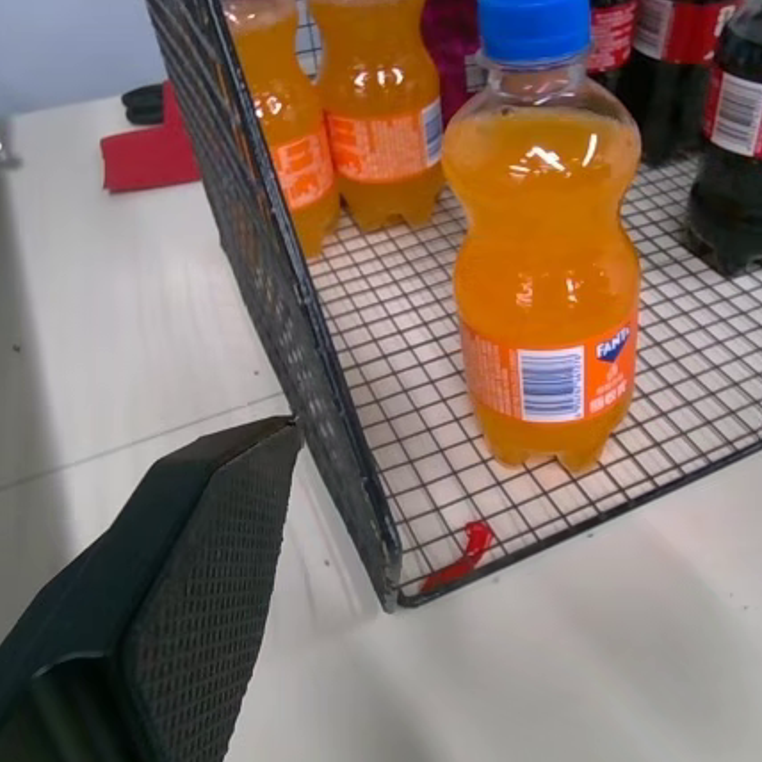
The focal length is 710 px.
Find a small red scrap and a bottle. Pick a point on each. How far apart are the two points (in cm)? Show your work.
Small red scrap: at (476, 540), depth ≈ 24.7 cm
Bottle: at (543, 253), depth ≈ 21.7 cm
Difference in the image plane ≈ 9.7 cm
Depth difference = 24.7 - 21.7 = 3.0 cm
Distance = √(difference in the image plane² + depth difference²) = √(9.7² + 3.0²) = 10.2 cm
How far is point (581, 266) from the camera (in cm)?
22.0
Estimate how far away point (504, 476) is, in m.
0.268
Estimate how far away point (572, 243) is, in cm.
21.4
